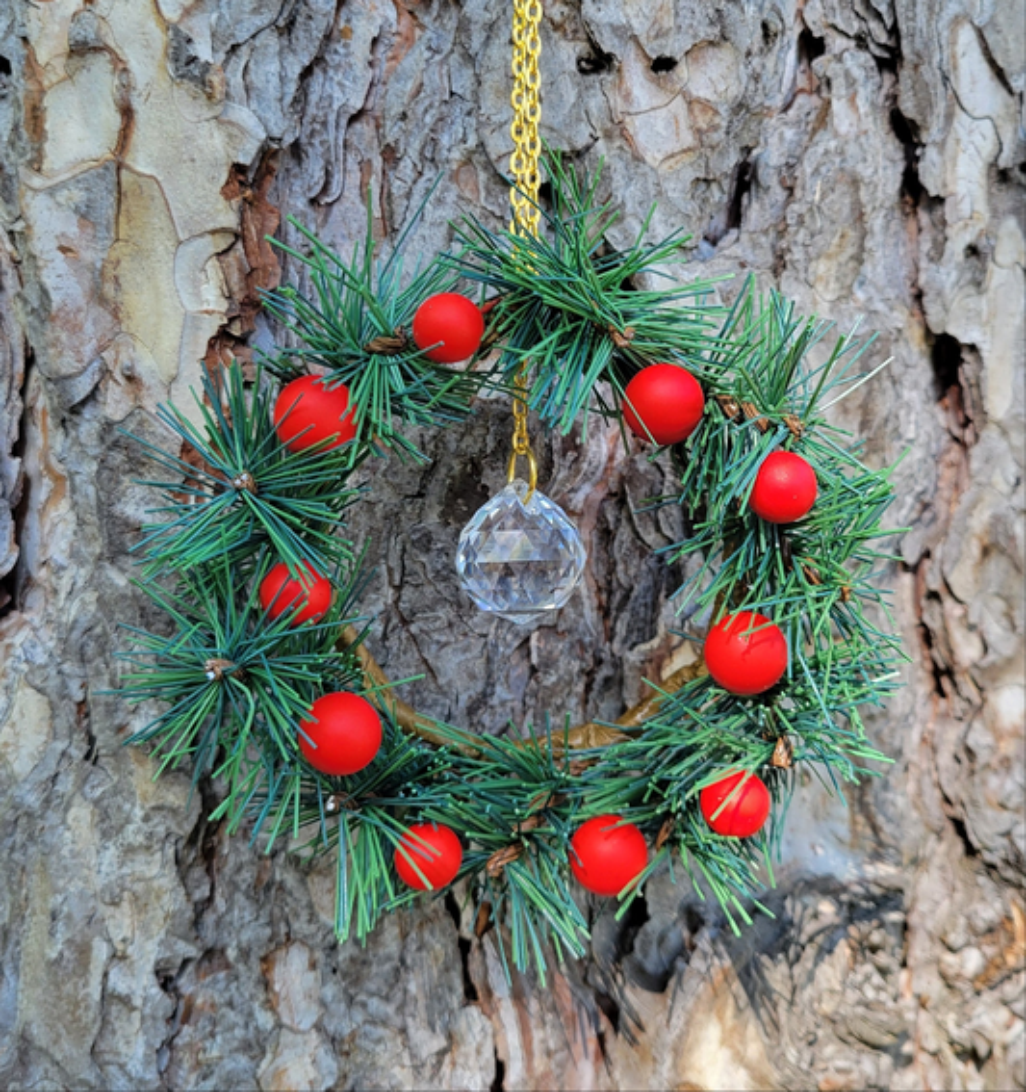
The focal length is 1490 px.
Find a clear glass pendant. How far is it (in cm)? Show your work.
Pixel: (520, 555)
Edge pixels: (516, 478), (524, 624)
Size in the image = √((524 − 516)² + (624 − 478)²) = 146 px
Real size ≈ 3.5 cm
Distance from the camera = focal length × real size ÷ size in the image = 1490 × 3.5 ÷ 146 = 35.7 cm
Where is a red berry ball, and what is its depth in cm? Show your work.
Pixel: (745, 653)
Edge pixels: (709, 632), (782, 673)
Size in the image = √((782 − 709)² + (673 − 632)²) = 84 px
Real size ≈ 1.9 cm
Distance from the camera = focal length × real size ÷ size in the image = 1490 × 1.9 ÷ 84 = 33.7 cm
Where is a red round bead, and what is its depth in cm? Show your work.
Pixel: (663, 403)
Edge pixels: (624, 409), (703, 397)
Size in the image = √((703 − 624)² + (409 − 397)²) = 80 px
Real size ≈ 1.8 cm
Distance from the camera = focal length × real size ÷ size in the image = 1490 × 1.8 ÷ 80 = 33.5 cm
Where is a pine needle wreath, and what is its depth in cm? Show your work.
Pixel: (526, 769)
Edge pixels: (128, 659), (890, 497)
Size in the image = √((890 − 128)² + (659 − 497)²) = 779 px
Real size ≈ 18.6 cm
Distance from the camera = focal length × real size ÷ size in the image = 1490 × 18.6 ÷ 779 = 35.6 cm
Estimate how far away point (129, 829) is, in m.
0.389
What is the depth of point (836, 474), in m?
0.352
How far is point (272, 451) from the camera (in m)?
0.343
